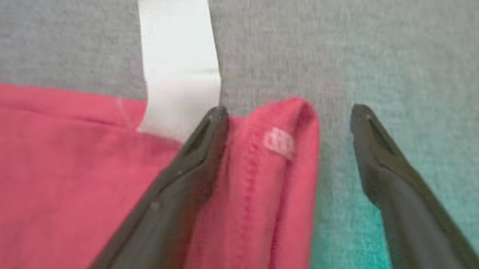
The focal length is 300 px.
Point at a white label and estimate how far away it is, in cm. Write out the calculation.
Pixel: (178, 53)
Endpoints: (143, 68), (219, 67)
Apparent size = √((219 − 143)² + (68 − 67)²) = 76 px
Actual size ≈ 2.7 cm
Distance from the camera = focal length × actual size ÷ apparent size = 300 × 2.7 ÷ 76 = 10.7 cm
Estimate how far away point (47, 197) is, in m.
0.084
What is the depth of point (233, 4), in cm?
12.4
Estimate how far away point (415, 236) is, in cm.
6.3
